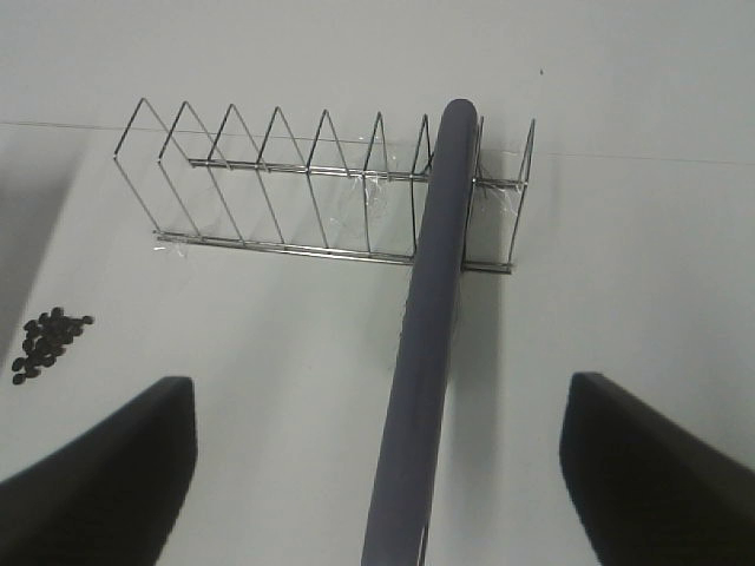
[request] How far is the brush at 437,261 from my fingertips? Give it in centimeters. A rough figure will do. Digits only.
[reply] 25
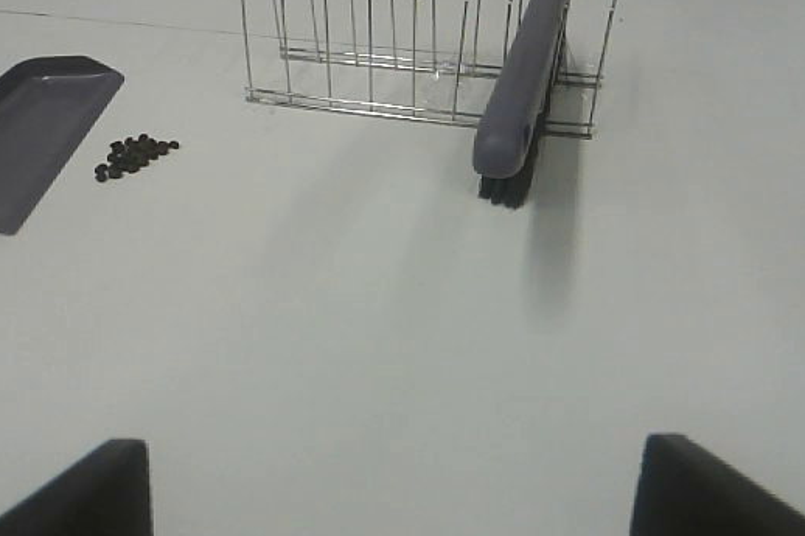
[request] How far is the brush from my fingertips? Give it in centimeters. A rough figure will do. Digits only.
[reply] 40
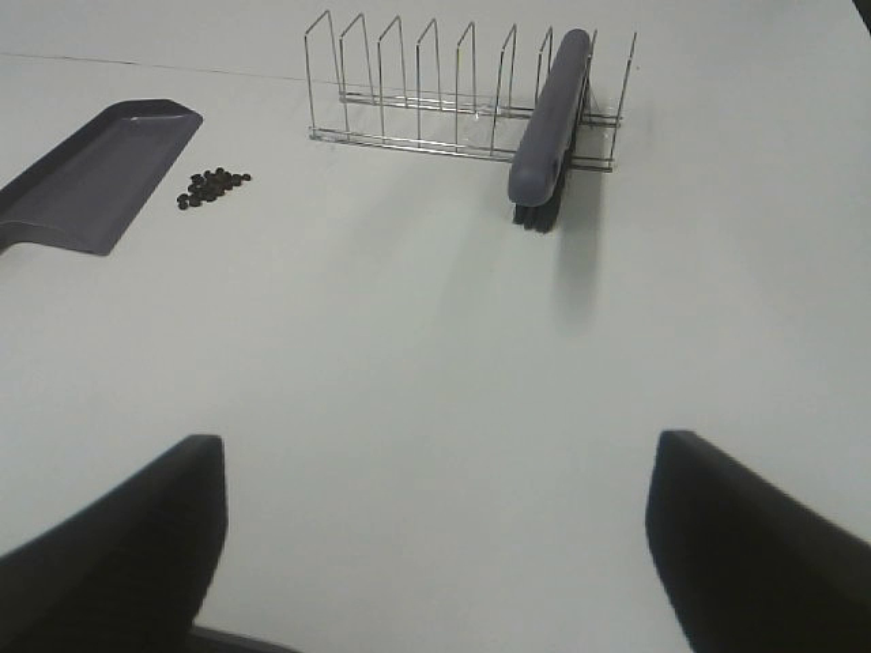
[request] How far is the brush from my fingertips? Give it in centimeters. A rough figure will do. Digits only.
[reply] 40
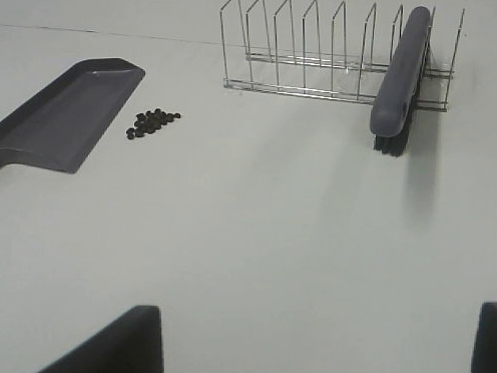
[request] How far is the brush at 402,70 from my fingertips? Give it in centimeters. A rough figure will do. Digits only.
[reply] 42
